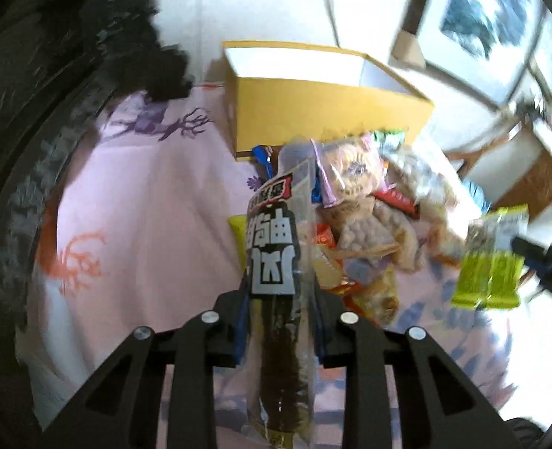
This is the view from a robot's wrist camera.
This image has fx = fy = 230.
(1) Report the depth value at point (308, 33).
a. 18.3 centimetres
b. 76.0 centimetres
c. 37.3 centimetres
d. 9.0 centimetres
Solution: c
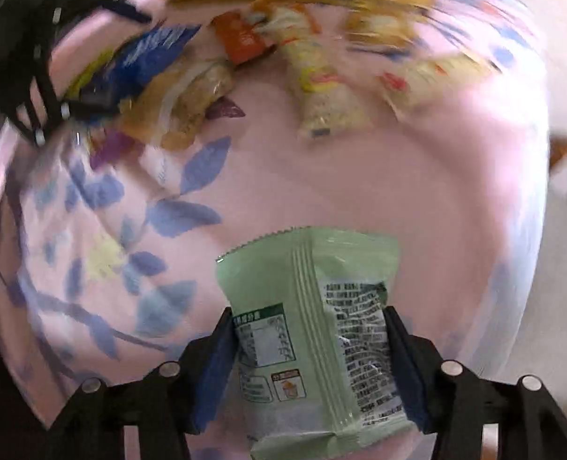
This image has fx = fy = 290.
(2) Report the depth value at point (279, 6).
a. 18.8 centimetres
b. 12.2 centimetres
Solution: a
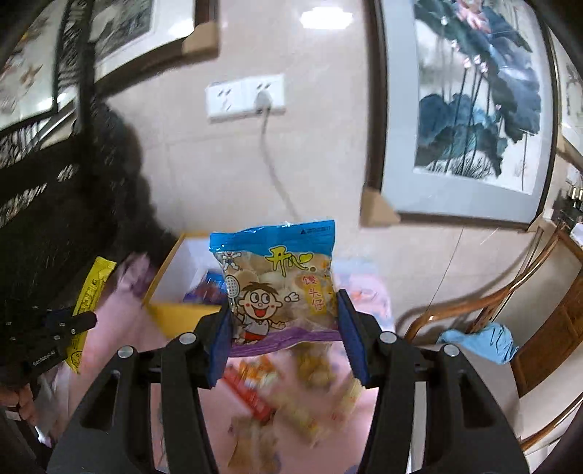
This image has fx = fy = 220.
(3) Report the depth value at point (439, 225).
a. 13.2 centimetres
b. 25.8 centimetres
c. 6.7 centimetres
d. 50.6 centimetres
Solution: d
